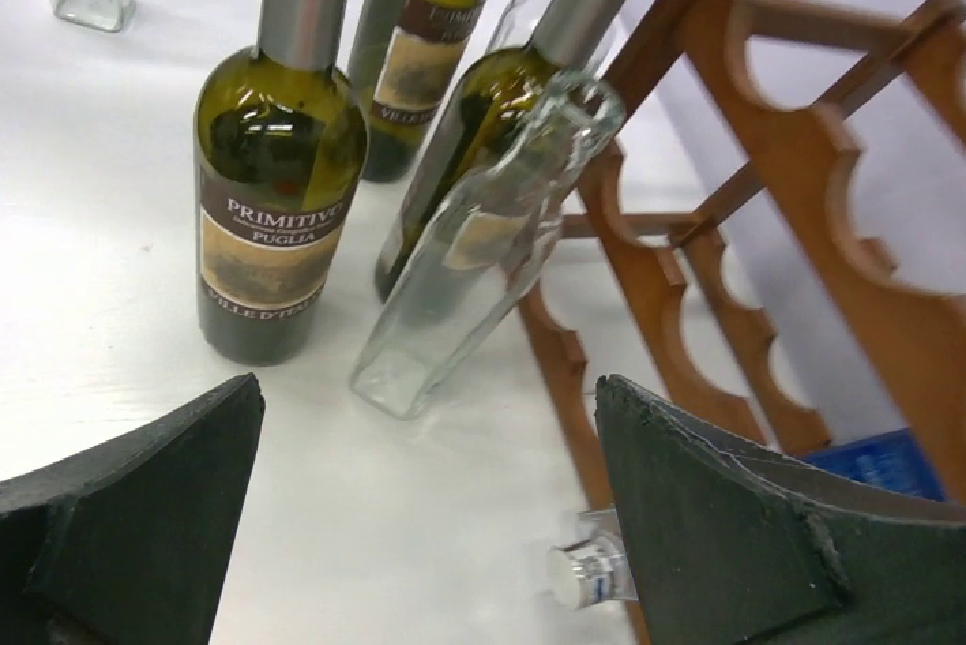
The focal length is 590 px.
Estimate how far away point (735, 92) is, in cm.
28.2
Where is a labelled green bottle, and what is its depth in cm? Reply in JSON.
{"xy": [493, 98], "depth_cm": 29.0}
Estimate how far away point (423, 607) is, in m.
0.351
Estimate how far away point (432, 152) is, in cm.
33.0
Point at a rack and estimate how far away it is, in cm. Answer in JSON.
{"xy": [698, 25], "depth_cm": 30.0}
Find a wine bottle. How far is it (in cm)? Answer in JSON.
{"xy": [281, 134], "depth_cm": 22.6}
